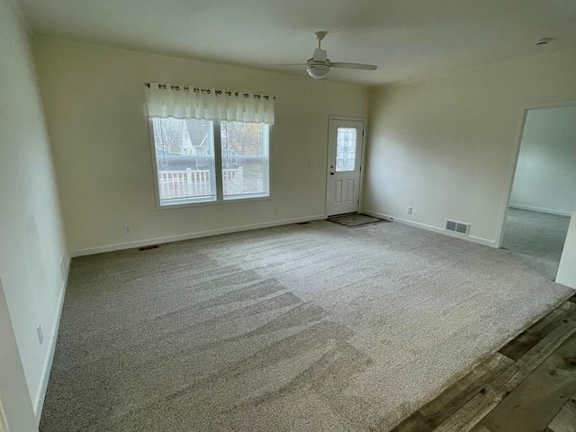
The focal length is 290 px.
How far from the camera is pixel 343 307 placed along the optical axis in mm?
2723

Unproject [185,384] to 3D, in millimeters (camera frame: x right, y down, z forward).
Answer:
(-646, 1067, 1829)

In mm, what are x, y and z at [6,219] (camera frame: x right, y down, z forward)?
(-1511, 17, 1554)

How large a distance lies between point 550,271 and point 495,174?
1.52 m

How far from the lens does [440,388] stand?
1827 millimetres

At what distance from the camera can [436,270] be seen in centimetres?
356

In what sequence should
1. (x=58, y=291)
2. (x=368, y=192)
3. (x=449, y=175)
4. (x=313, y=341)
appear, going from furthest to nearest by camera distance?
(x=368, y=192) → (x=449, y=175) → (x=58, y=291) → (x=313, y=341)

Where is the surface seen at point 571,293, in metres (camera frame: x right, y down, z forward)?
(2.94, 0.81, 3.00)

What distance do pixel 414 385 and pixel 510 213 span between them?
6.52 m

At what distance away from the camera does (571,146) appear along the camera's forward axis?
6.27 m

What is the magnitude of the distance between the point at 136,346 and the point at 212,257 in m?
1.77

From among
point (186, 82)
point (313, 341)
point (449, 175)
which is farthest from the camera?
point (449, 175)

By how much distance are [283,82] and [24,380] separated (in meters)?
4.88

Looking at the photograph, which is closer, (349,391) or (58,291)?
(349,391)

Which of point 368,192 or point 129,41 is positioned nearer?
point 129,41

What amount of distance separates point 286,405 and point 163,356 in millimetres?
969

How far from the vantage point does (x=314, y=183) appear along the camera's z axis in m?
5.75

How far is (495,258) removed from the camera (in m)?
3.96

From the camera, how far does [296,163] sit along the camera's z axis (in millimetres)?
5410

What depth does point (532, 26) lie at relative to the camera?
2.79 m

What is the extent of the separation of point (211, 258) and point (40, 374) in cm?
221

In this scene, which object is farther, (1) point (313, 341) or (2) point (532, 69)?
(2) point (532, 69)

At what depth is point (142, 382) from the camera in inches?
72.4
